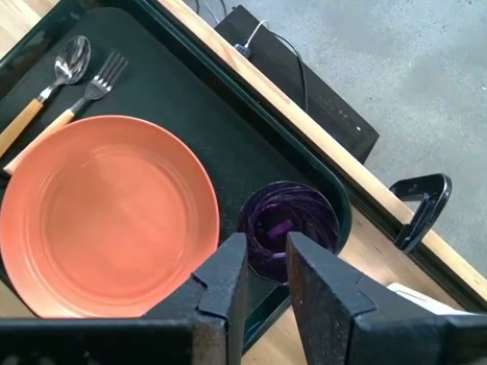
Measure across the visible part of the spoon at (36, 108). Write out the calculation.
Actual size ≈ 17.9 cm
Opposite edges: (1, 156), (88, 40)
Size in pixels = √((88 - 1)² + (156 - 40)²) = 145 px
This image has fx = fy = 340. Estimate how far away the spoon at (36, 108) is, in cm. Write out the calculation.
Distance = focal length · actual size / size in pixels = 340 · 17.9 / 145 = 42.0 cm
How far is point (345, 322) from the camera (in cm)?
6.2
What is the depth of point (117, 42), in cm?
42.6
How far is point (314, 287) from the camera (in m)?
0.078
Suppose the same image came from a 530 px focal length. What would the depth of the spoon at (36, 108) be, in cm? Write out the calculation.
Distance = focal length · actual size / size in pixels = 530 · 17.9 / 145 = 65.4 cm
